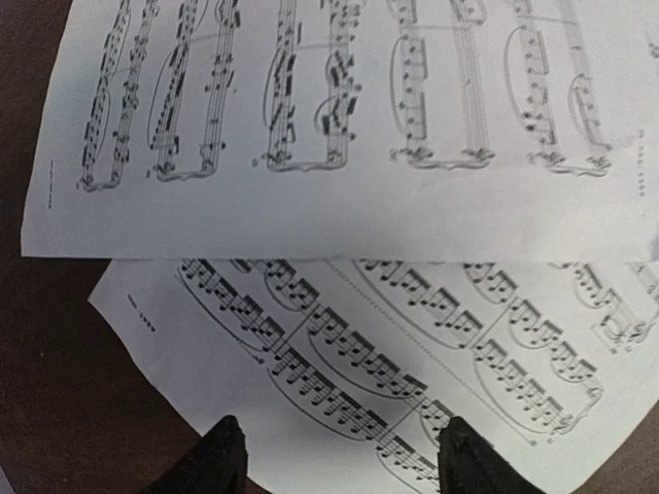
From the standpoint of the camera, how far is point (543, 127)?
102mm

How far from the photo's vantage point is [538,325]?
10.4cm

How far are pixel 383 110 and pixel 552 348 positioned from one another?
10.1 cm

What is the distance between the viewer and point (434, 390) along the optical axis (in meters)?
0.11

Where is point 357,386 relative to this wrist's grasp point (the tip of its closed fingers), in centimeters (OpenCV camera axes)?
(0.5, -0.9, 2.0)

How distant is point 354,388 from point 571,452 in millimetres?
95

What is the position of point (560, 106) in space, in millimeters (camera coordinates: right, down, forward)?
(81, -55, 100)

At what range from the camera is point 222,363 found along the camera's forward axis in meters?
0.12

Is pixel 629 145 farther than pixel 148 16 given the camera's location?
No

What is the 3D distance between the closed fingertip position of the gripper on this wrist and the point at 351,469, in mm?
34

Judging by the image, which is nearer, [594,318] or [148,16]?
[594,318]

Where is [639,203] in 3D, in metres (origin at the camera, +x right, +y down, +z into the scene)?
(0.115, -0.021, 0.097)

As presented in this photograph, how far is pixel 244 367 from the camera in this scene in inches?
4.65

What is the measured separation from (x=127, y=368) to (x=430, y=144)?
150 mm

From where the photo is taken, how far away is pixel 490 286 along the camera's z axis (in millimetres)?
106

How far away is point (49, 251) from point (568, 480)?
0.26 metres

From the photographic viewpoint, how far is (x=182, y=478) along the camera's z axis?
59mm

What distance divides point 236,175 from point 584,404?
0.16 m

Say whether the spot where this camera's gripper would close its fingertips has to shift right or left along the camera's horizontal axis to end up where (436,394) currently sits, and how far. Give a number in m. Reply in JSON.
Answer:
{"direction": "right", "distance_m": 0.032}

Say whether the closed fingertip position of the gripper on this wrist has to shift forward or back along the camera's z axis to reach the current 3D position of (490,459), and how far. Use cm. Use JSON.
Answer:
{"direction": "back", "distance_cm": 2.7}

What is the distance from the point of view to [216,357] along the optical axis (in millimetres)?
120

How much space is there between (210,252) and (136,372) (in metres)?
0.07

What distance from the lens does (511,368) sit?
10.6 cm

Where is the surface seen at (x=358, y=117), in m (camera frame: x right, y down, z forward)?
(0.007, -0.047, 0.111)
